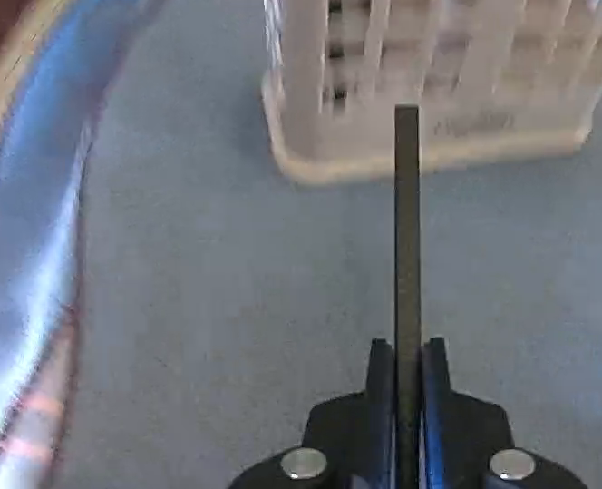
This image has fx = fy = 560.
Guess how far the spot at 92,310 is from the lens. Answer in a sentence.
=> It's about 7.0 inches away.
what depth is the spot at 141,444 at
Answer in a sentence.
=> That's 6.2 inches.
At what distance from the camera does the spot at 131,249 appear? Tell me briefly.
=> Looks like 7.5 inches.
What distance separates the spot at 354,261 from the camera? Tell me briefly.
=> Roughly 7.9 inches.
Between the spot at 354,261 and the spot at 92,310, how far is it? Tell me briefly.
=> Just about 3.7 inches.
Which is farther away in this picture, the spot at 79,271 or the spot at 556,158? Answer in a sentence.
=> The spot at 556,158 sits farther back.
